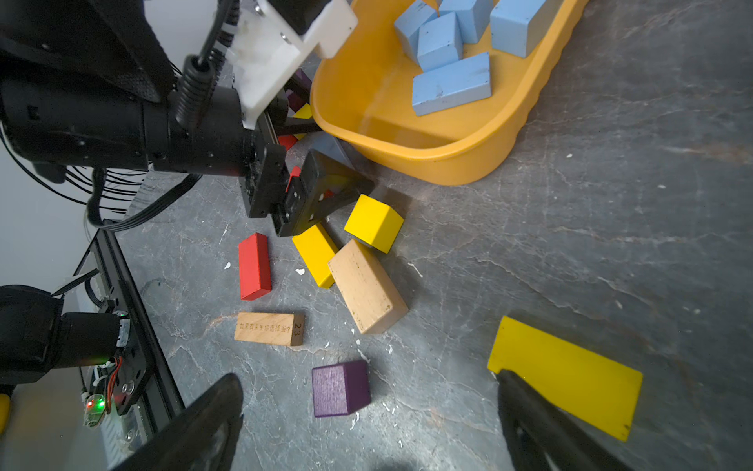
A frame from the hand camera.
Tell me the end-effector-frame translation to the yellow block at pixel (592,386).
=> right 4.2 inches / down 1.2 inches / forward 0.8 inches
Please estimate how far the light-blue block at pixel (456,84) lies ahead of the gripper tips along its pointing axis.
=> 6.8 inches
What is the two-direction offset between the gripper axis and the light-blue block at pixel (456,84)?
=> right 2.7 inches / up 3.7 inches
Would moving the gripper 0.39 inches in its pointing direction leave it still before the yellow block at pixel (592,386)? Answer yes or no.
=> yes
